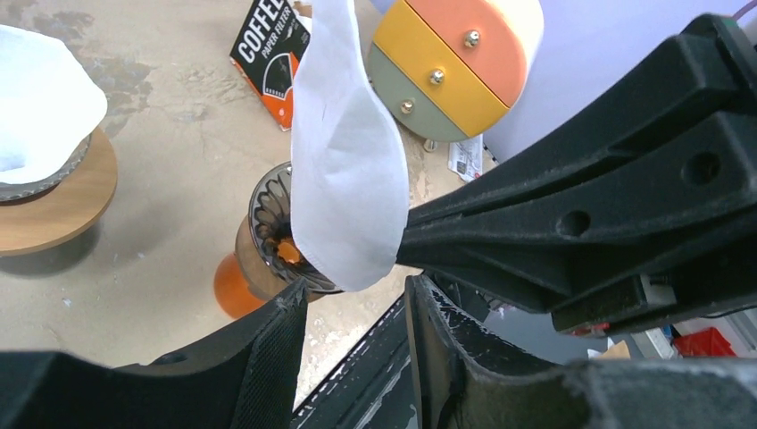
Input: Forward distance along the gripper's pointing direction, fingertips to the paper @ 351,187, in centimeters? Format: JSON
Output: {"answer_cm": 1.6}
